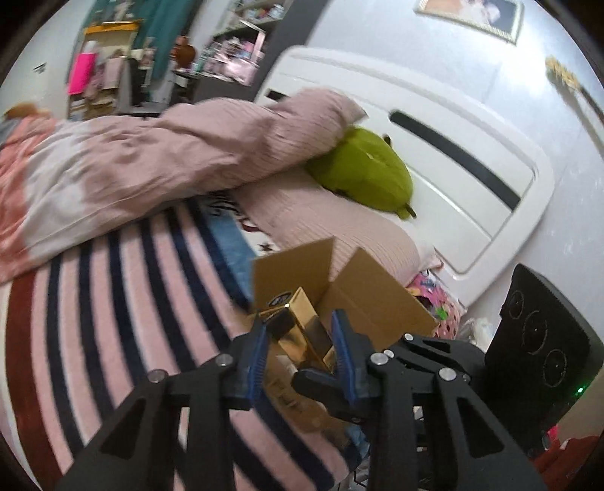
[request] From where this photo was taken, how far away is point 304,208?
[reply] ~0.540 metres
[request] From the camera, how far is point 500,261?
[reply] ~0.493 metres
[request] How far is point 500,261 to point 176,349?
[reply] ~0.799 metres
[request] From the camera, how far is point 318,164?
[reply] ~0.646 metres
